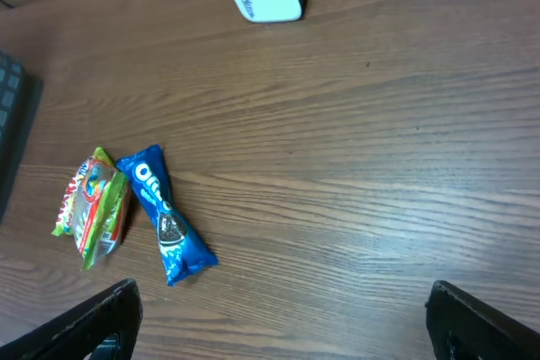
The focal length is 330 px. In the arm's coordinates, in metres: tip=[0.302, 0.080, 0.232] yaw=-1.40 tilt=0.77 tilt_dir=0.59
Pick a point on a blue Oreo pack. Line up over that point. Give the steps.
Blue Oreo pack: pixel (186, 254)
Where the gripper would land: (374, 274)
Error right in the picture: about -0.202 m
Error up in the picture: about 0.020 m
Picture right, in the arm's axes = (cos(yaw), sin(yaw)) = (cos(-1.40), sin(-1.40)) = (0.170, -0.985)
Picture up, in the arm's axes = (-sin(yaw), cos(yaw)) = (0.985, 0.170)
Move = error right * picture right + error up * picture up = -0.202 * (0.170, -0.985) + 0.020 * (0.985, 0.170) = (-0.015, 0.202) m
Target = tip + move = (0.302, 0.080) + (-0.015, 0.202) = (0.287, 0.282) m
Distance to move = sqrt((-0.015)^2 + 0.202^2) = 0.203 m
Lined up to begin with (within 0.02 m)? 0.203 >= 0.02, so no
